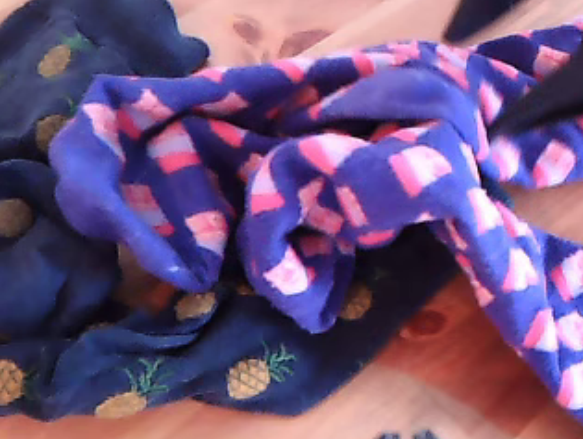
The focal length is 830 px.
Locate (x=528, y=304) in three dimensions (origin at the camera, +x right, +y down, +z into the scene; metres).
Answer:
(0.078, 0.028, 0.268)

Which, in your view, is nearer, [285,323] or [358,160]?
[358,160]

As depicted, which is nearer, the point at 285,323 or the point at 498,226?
the point at 498,226

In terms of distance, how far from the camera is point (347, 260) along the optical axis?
0.307 meters

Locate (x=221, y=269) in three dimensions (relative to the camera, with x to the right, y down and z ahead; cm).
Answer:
(-2.4, 1.7, 29.3)

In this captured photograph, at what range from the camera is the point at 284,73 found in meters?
0.295

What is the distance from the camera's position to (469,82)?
321 mm

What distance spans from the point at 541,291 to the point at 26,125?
19.2cm

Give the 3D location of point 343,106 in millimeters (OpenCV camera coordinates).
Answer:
(18, -38, 286)

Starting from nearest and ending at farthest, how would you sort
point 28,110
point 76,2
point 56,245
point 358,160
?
point 358,160 → point 56,245 → point 28,110 → point 76,2

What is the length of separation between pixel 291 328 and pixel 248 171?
2.26 inches

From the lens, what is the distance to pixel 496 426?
11.87 inches

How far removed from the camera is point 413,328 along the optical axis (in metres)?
0.320

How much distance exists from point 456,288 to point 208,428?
111 millimetres

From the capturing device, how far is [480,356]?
315 mm

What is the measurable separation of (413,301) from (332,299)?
0.039m

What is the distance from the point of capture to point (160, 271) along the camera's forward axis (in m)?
0.275

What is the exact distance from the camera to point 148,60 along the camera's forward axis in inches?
13.92

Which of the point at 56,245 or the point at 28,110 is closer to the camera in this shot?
the point at 56,245

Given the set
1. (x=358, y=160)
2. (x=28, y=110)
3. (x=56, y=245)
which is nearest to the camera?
(x=358, y=160)

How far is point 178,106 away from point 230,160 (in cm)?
2.5

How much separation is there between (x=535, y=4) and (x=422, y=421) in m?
0.221

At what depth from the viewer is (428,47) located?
12.47 inches
